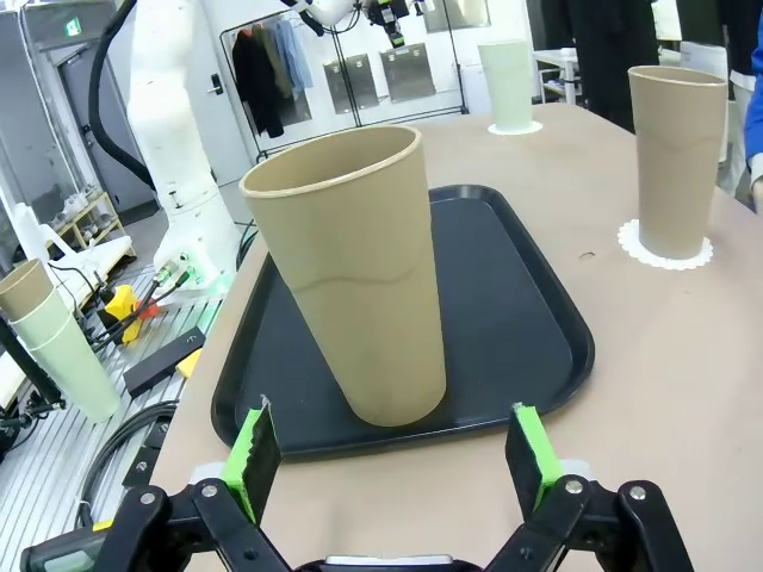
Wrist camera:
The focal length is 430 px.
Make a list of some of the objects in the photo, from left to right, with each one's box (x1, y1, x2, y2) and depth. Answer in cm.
1. brown paper cup: [0, 259, 54, 322], 40.6 cm
2. black serving tray: [211, 185, 595, 456], 29.5 cm
3. black jacket: [232, 31, 284, 138], 339.0 cm
4. brown paper cup: [241, 126, 446, 427], 16.7 cm
5. blue shirt: [275, 20, 314, 92], 332.2 cm
6. black jacket: [558, 0, 659, 132], 156.5 cm
7. white paper coaster: [618, 219, 713, 271], 36.6 cm
8. brown paper cup: [629, 67, 727, 260], 24.2 cm

